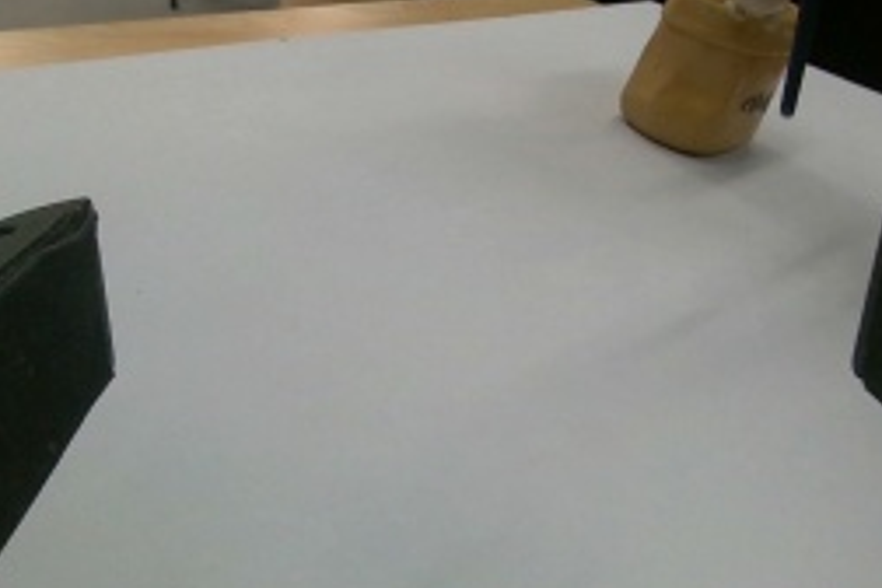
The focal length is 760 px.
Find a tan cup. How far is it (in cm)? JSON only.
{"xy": [708, 68], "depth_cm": 38.9}
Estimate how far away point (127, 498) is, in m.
0.18
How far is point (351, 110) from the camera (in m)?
0.39
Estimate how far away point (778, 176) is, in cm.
40.9
